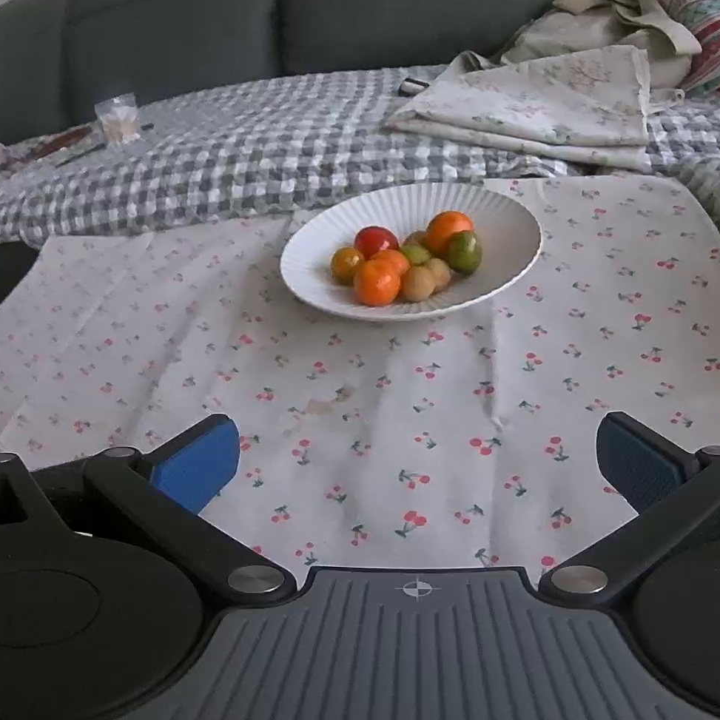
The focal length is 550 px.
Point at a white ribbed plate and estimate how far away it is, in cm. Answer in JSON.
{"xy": [506, 226], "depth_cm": 46.9}
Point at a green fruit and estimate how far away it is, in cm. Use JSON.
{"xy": [465, 252], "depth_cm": 43.3}
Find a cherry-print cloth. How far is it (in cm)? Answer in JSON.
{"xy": [440, 443], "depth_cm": 31.7}
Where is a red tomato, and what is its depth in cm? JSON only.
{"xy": [374, 239], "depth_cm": 46.4}
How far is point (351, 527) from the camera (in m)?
0.275
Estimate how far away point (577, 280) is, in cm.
43.1
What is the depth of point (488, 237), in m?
0.475
